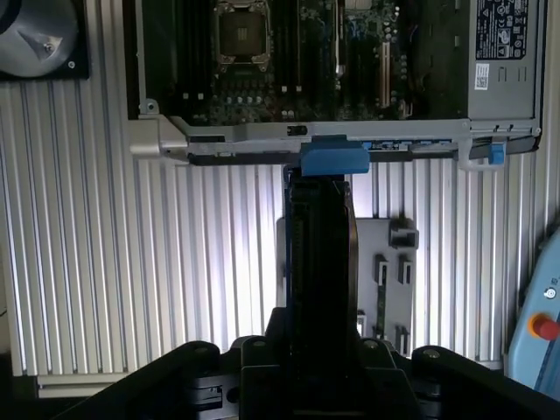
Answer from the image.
The actual distance between the point at (x=20, y=118) and the disk at (x=319, y=254) is close to 56.9cm.
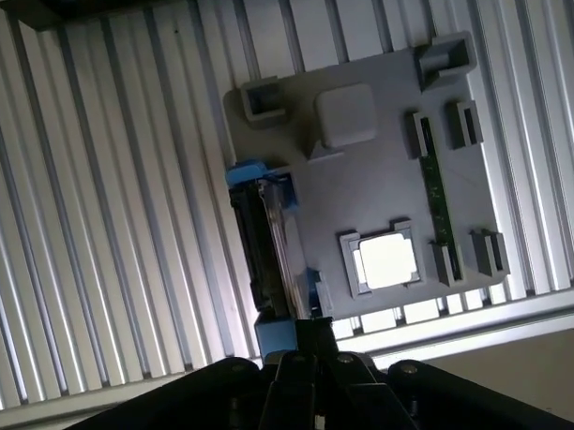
The actual distance between the point at (x=156, y=87) and the small square processor chip at (x=387, y=261) is close to 25.6cm.
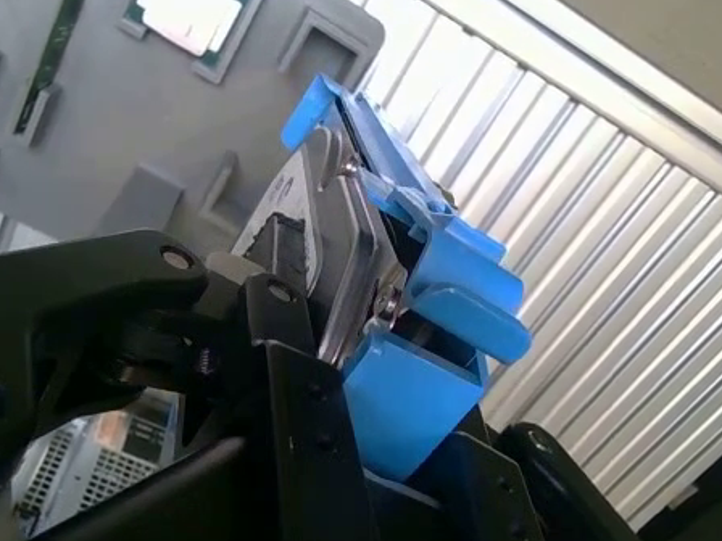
The actual distance between the point at (x=128, y=253) and the disk at (x=327, y=235) is close to 5.0cm.
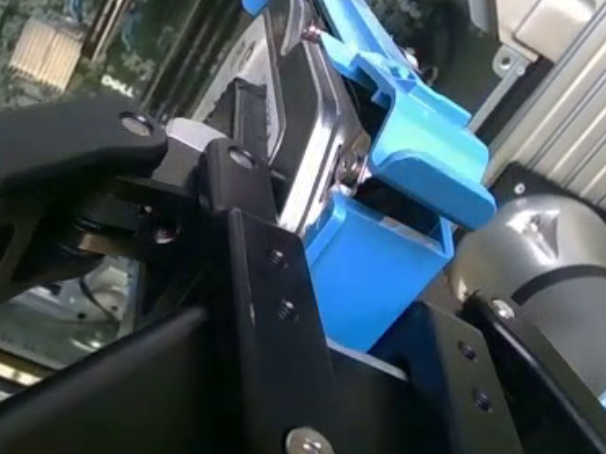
The actual distance between the disk at (x=291, y=105) and the blue bracket at (x=397, y=136) is close to 2.9cm.
